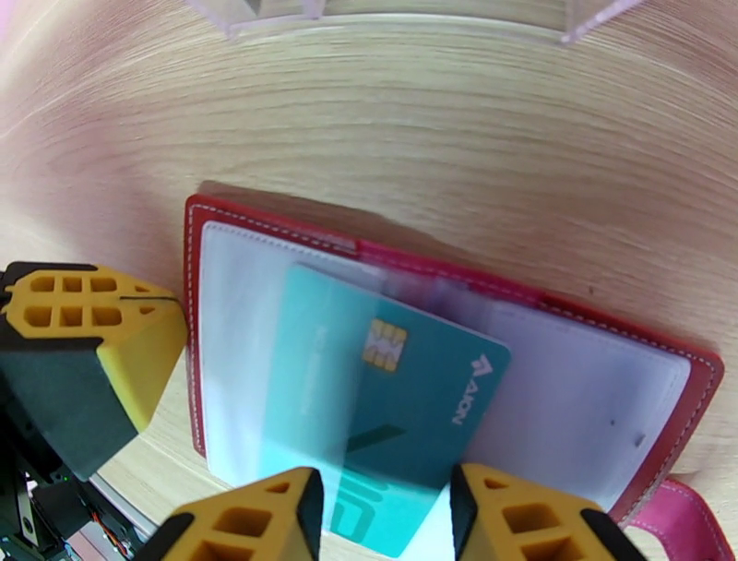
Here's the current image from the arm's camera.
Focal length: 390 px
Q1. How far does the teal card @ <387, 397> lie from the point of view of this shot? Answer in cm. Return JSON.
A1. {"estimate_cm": 8.8}

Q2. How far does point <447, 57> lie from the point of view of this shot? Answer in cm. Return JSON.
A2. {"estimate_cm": 7.4}

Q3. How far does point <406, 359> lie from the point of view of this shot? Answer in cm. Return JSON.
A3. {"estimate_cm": 8.4}

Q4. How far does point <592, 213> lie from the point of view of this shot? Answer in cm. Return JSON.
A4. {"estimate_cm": 7.3}

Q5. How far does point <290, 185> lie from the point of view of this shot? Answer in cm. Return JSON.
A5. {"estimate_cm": 9.6}

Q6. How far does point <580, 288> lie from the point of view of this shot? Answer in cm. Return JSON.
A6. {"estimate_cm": 7.8}

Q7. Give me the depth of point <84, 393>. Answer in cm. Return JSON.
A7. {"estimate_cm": 7.8}

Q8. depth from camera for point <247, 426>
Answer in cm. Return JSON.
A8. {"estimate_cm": 11.1}

